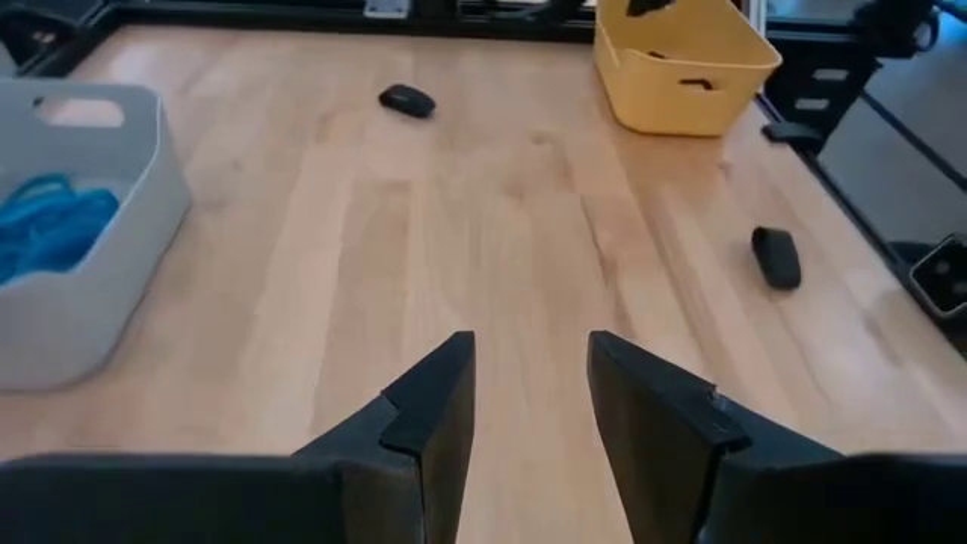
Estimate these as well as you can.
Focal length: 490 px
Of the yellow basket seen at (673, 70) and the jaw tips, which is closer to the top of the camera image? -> the yellow basket seen at (673, 70)
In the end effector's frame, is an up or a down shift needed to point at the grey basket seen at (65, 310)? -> down
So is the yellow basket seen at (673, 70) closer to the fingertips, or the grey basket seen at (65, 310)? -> the grey basket
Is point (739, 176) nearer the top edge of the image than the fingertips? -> yes
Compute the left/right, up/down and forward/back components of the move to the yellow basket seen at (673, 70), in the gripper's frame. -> right by 14.9 cm / up by 8.0 cm / forward by 36.1 cm
